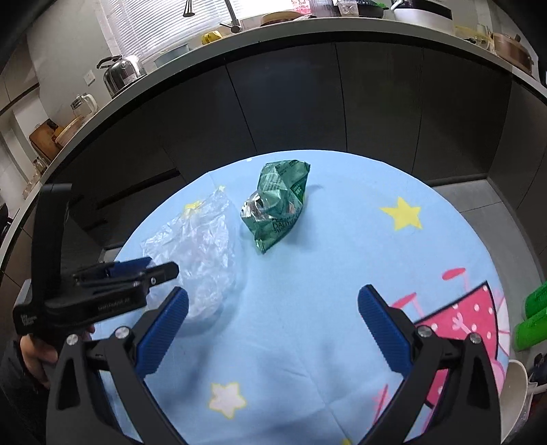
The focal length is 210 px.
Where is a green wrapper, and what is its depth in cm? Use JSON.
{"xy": [272, 209], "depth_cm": 19.8}
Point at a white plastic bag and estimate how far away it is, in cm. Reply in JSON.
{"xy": [209, 280], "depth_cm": 20.1}
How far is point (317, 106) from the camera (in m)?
0.605
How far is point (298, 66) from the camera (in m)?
0.498
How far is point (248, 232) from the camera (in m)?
0.251
